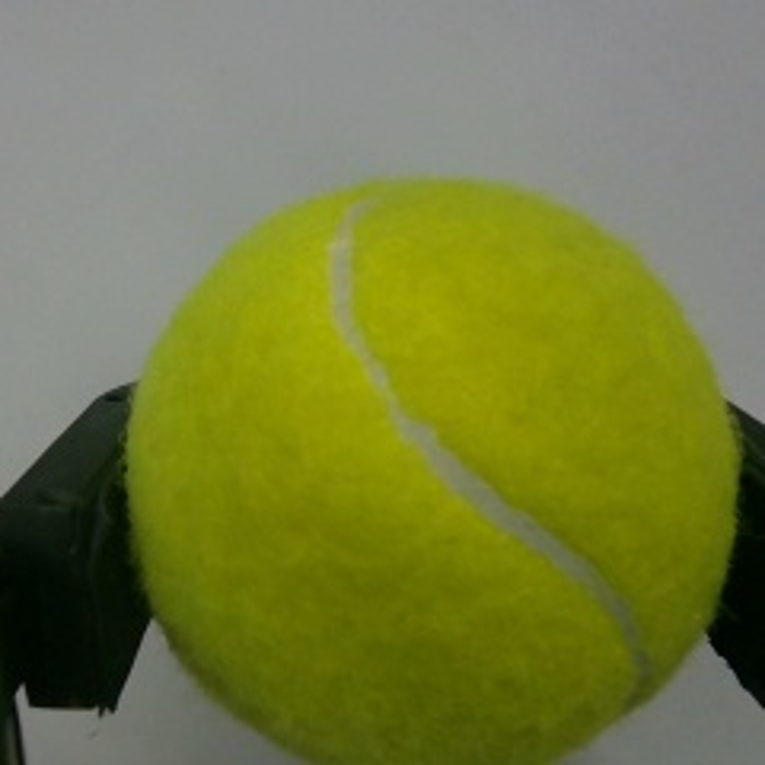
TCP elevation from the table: 4.8 cm
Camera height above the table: 15.5 cm
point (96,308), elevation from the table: 0.0 cm
